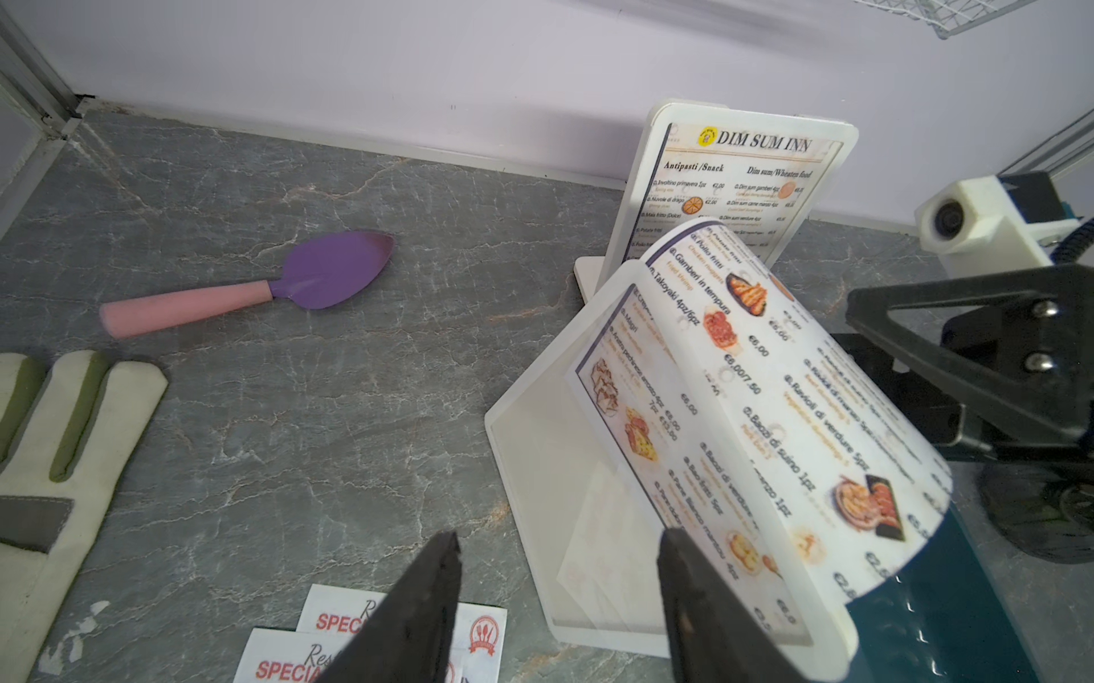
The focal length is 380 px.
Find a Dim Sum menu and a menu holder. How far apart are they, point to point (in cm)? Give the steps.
Dim Sum menu: pixel (856, 482), depth ≈ 14.2 cm
Menu holder: pixel (697, 414), depth ≈ 16.1 cm
Difference in the image plane ≈ 5.5 cm
Depth difference = 16.1 − 14.2 = 1.9 cm
Distance = √(difference in the image plane² + depth difference²) = √(5.5² + 1.9²) = 5.8 cm
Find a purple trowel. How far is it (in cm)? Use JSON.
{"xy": [332, 266], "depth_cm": 36.6}
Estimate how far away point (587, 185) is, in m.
0.503
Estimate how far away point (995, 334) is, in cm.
14.8
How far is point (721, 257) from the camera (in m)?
0.171
